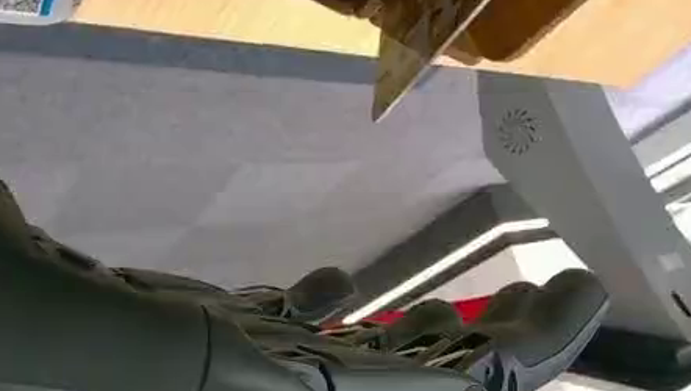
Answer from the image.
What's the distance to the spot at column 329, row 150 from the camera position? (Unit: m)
2.74 meters
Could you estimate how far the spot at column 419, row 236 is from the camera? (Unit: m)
4.38 meters
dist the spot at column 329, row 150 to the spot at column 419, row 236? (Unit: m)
1.79 meters
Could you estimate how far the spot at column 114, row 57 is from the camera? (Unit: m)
1.78 meters
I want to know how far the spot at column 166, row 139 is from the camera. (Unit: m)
2.27 meters
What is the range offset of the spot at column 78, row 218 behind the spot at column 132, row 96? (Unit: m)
0.68 meters
